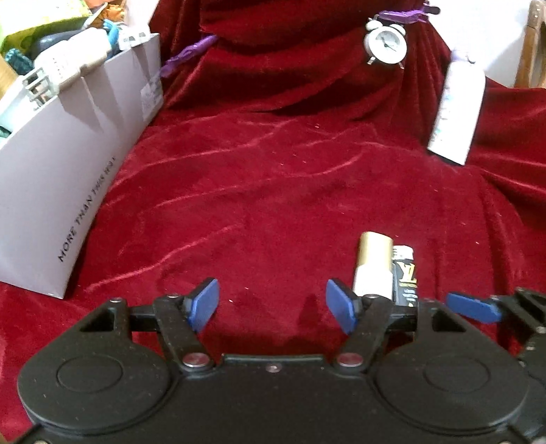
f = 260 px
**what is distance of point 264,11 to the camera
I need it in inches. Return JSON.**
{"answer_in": 8.9}

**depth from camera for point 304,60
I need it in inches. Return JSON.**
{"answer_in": 10.6}

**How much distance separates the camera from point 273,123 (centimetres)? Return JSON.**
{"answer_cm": 30.4}

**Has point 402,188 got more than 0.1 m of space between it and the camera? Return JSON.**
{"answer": true}

